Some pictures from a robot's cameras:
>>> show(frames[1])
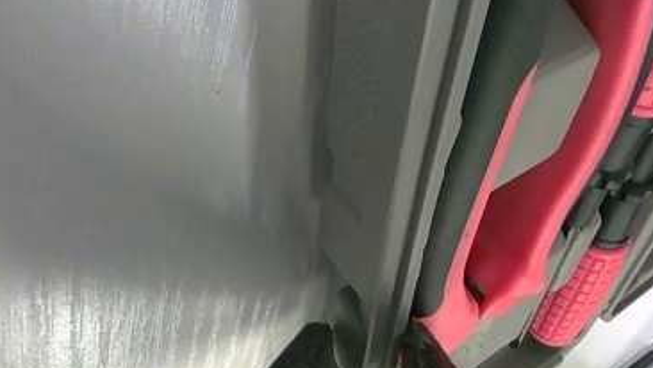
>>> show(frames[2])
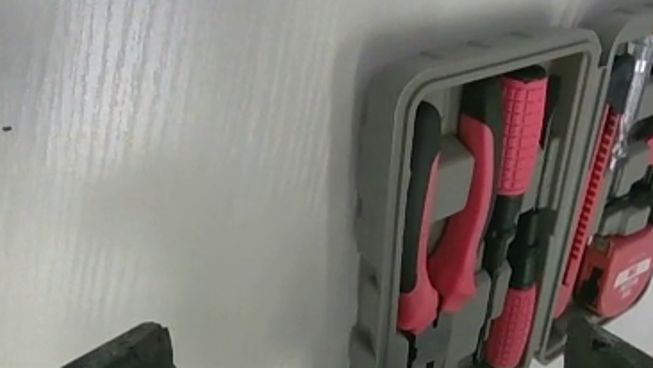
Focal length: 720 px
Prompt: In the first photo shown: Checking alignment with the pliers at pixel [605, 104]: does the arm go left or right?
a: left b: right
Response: b

